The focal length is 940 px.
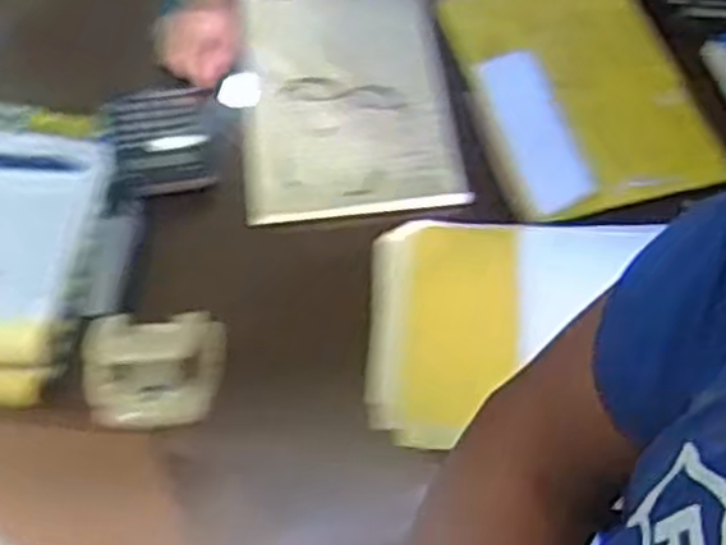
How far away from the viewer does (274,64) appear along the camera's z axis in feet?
3.360

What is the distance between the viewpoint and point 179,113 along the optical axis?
989 millimetres

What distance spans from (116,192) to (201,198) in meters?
0.084

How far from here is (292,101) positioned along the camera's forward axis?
1.007 m

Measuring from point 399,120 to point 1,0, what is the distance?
0.547 m

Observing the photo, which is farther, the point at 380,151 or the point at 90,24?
the point at 90,24

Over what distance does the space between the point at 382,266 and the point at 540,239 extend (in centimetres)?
15.8

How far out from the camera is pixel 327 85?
1014 millimetres

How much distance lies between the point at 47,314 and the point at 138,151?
0.199 metres

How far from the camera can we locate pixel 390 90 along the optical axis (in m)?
1.024

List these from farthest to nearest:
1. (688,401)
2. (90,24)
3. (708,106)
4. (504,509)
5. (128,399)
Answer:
(90,24) → (708,106) → (128,399) → (504,509) → (688,401)

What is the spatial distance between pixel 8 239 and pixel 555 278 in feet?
1.735

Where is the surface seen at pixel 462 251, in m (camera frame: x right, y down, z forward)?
(0.098, -0.021, 0.936)

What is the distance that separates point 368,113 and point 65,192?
1.083ft

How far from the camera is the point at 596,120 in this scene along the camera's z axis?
3.362 feet

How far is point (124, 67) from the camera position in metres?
1.326

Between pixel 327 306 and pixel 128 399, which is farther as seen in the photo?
pixel 327 306

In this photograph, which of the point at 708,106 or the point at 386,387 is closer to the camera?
the point at 386,387

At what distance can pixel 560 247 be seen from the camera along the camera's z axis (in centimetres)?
93.1

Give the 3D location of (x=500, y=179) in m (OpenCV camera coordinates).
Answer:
(0.142, -0.096, 0.981)

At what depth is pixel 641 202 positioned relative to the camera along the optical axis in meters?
0.972

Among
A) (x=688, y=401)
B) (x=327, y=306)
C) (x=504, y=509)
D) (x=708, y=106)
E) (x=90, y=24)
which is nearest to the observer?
(x=688, y=401)

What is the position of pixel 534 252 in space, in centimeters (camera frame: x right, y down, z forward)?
(16.9, -1.9, 92.9)
